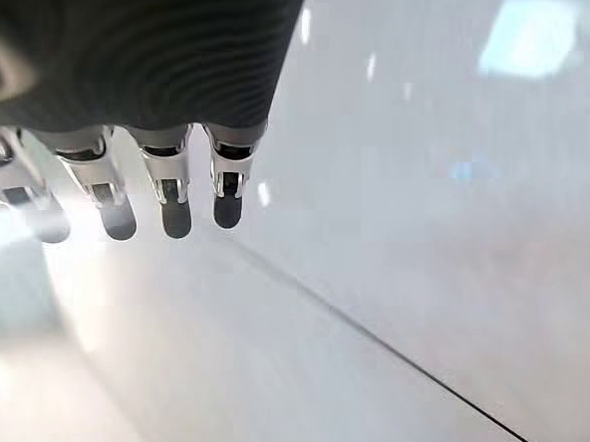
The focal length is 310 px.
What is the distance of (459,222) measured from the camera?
0.38 metres

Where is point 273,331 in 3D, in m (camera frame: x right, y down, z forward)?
(-0.040, 0.206, 0.574)

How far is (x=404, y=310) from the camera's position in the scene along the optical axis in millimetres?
443

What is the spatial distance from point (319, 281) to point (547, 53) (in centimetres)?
37.7

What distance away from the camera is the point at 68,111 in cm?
6.1

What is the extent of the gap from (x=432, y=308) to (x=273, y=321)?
0.914 ft

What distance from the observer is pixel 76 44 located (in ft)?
0.16

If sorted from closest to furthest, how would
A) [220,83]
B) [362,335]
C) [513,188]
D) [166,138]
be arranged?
[220,83], [166,138], [513,188], [362,335]

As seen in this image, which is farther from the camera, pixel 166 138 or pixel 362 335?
pixel 362 335

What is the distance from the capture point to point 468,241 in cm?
37.8

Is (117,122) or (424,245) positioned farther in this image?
(424,245)

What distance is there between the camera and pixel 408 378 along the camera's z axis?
0.45 m

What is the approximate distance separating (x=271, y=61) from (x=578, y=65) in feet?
1.05

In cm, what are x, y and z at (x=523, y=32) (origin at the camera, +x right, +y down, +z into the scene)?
(19.5, -16.1, 28.6)

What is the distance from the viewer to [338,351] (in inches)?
19.87

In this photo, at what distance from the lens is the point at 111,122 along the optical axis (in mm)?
70

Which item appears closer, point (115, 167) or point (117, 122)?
point (117, 122)

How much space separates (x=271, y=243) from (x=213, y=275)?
6.90 inches

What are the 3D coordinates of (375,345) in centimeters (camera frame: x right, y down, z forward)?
(12.2, 19.1, 47.4)

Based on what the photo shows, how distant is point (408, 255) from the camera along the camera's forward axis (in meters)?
0.42

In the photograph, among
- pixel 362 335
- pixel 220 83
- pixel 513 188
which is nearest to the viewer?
pixel 220 83

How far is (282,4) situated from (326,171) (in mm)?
407
